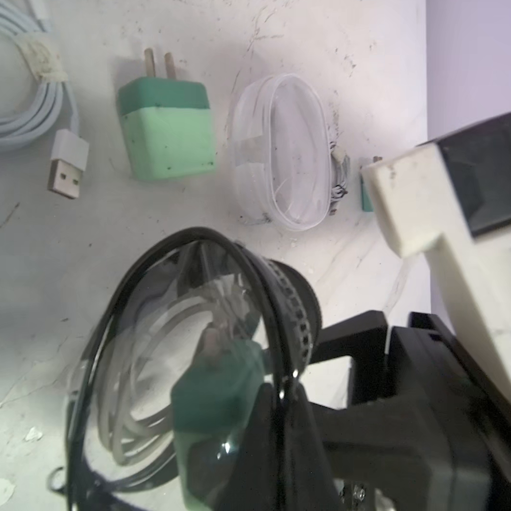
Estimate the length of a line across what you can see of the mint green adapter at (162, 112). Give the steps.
Actual size: about 4.6 cm
Opposite edges: (119, 120), (209, 105)
Apparent size = sqrt((209 - 119)^2 + (120 - 105)^2) = 91 px
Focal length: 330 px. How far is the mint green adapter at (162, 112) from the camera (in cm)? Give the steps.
Distance = focal length * actual size / apparent size = 330 * 4.6 / 91 = 16.7 cm
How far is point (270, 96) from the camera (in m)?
0.209
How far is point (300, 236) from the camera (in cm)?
29.4
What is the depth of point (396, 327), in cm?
14.6
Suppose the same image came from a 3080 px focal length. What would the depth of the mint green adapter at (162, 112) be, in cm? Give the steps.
Distance = focal length * actual size / apparent size = 3080 * 4.6 / 91 = 155.7 cm
